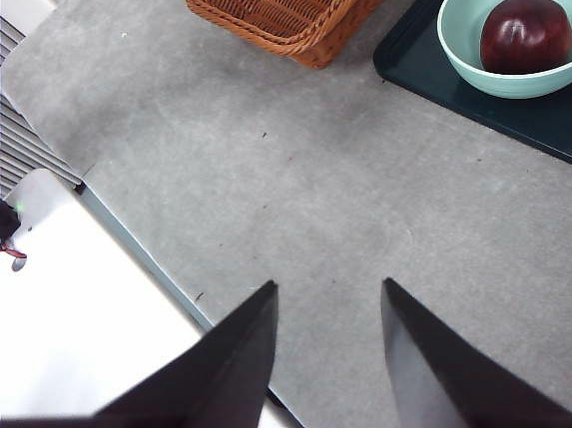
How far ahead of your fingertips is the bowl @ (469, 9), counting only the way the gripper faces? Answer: 28.6 cm
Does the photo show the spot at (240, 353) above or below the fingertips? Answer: Below
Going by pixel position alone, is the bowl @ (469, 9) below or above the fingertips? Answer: Above
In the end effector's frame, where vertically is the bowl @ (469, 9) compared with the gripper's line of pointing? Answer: Up by 7.4 cm
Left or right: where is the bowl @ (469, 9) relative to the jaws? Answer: Right
